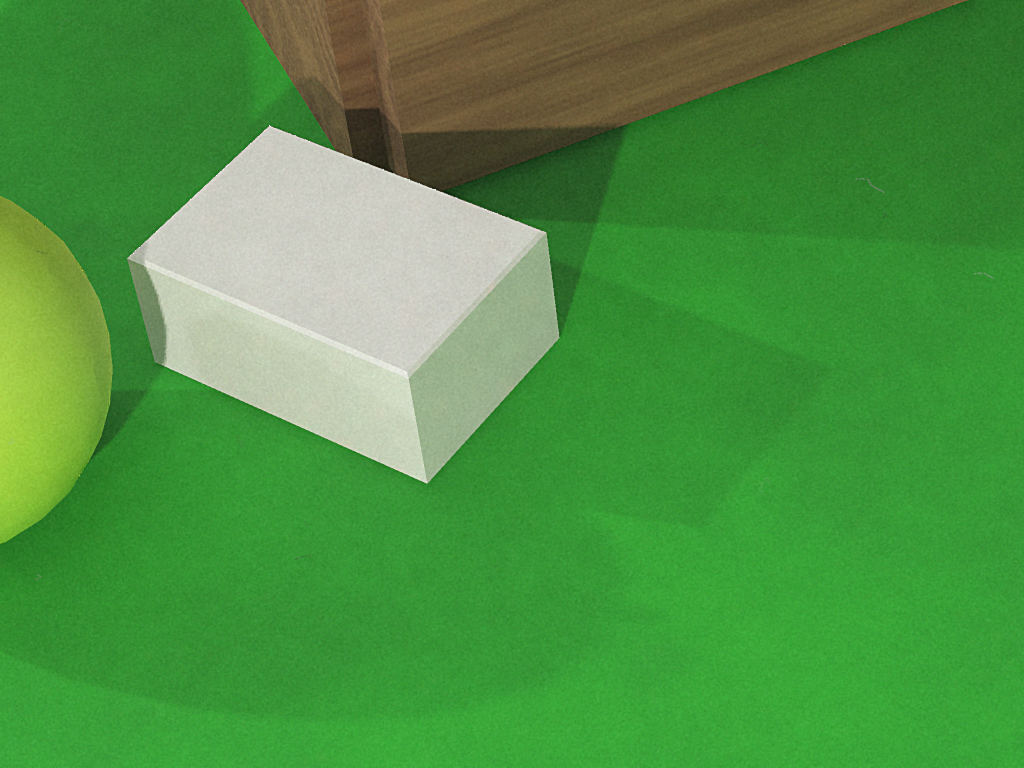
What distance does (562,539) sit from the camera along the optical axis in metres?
0.54

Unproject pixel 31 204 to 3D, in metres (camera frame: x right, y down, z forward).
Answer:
(-0.108, -0.040, 0.623)

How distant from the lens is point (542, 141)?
0.61 meters

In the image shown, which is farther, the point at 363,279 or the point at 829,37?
the point at 829,37

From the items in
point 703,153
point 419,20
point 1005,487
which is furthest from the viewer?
point 703,153

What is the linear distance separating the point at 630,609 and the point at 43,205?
0.596ft

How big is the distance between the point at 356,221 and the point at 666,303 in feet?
0.22

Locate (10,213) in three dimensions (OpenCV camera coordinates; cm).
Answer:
(-9.5, -3.2, 52.7)

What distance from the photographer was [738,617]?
51.8cm

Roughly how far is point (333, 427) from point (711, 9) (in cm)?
13.0

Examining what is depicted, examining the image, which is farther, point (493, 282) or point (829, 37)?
point (829, 37)

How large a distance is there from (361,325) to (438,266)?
2.1 centimetres

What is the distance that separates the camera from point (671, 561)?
1.736ft

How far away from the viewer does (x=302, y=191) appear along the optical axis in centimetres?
56.9

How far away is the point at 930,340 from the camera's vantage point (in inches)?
22.21

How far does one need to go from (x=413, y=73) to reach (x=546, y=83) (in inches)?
1.29

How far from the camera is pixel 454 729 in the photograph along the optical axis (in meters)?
0.51

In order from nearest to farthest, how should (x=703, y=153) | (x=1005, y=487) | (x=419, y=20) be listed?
(x=1005, y=487), (x=419, y=20), (x=703, y=153)

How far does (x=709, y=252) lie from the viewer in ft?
1.93

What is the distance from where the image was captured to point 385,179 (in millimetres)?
569

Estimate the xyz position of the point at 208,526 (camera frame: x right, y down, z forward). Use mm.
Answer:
(-60, 28, 548)

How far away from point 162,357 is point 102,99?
0.10 meters

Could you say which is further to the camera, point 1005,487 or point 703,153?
point 703,153
